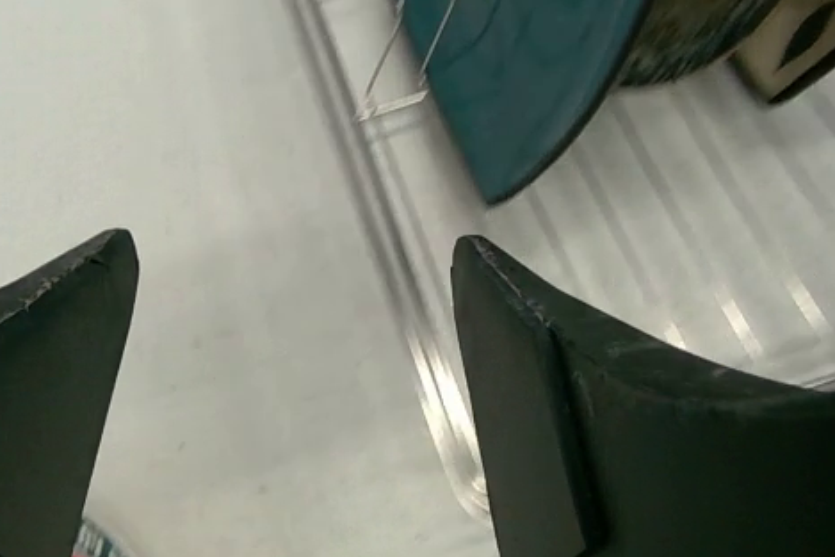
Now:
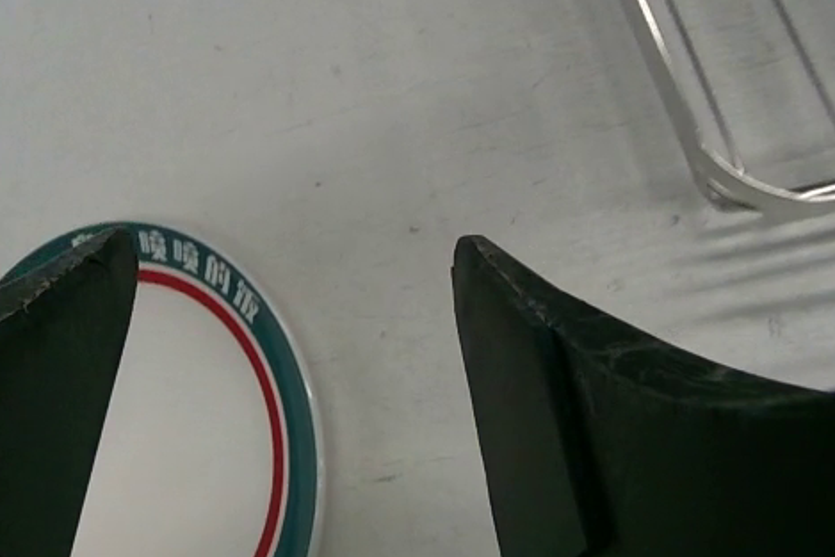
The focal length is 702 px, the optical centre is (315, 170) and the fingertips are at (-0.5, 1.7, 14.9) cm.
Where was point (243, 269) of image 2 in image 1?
[113, 535]
